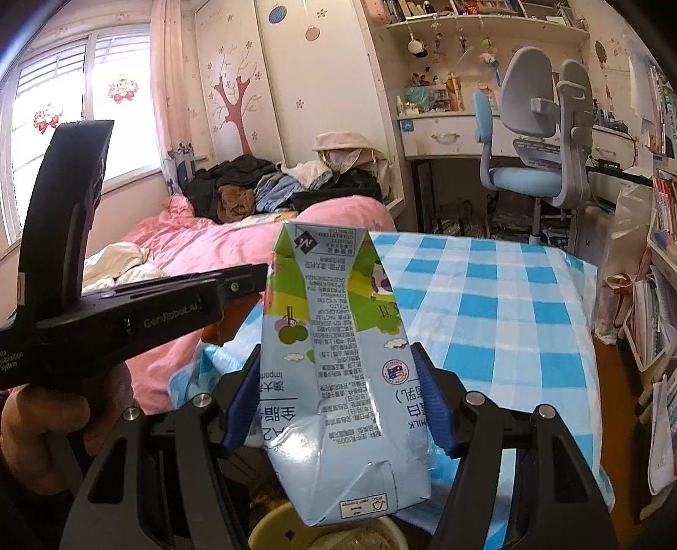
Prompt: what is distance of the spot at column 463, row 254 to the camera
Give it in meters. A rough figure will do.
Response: About 0.47 meters from the camera.

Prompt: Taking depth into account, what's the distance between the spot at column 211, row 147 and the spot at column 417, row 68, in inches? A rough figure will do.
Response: Approximately 59 inches.

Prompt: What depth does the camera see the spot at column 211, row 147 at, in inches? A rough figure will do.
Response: Somewhere near 60 inches.

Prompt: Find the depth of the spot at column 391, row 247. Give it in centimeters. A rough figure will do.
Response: About 55 centimeters from the camera.

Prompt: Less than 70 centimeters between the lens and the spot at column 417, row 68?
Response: No.

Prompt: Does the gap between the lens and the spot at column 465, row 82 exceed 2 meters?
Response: No.

